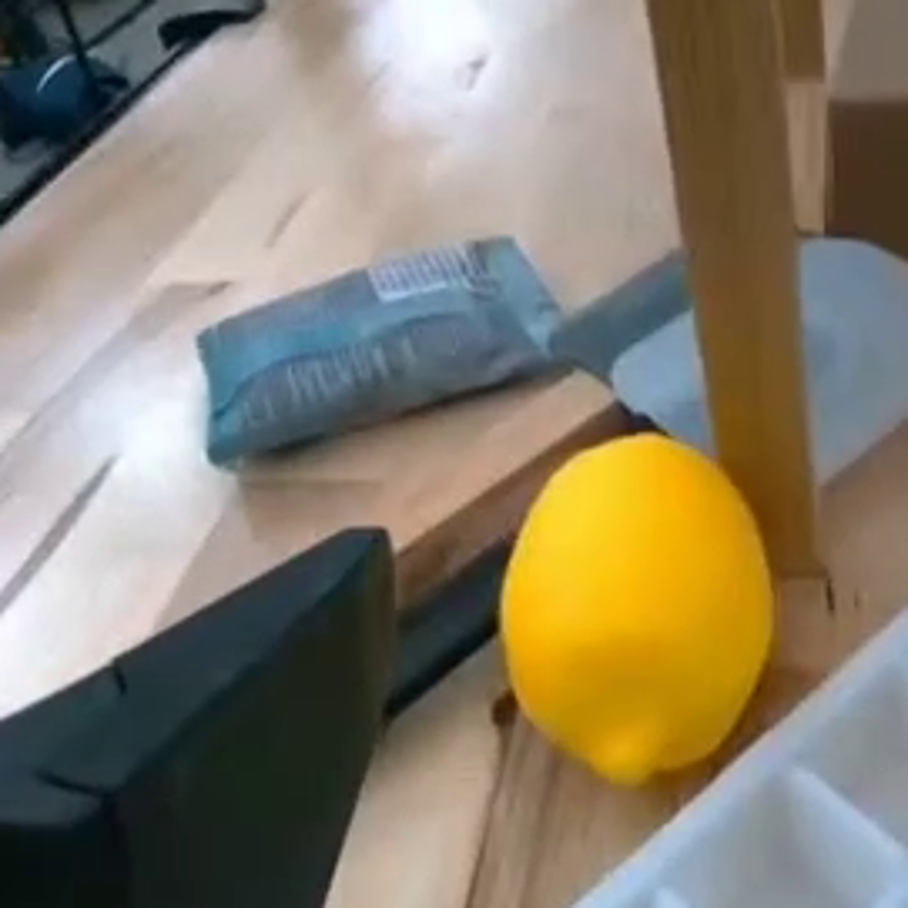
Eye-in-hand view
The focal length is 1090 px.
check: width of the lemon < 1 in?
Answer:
nope
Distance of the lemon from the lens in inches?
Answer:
7.2 in
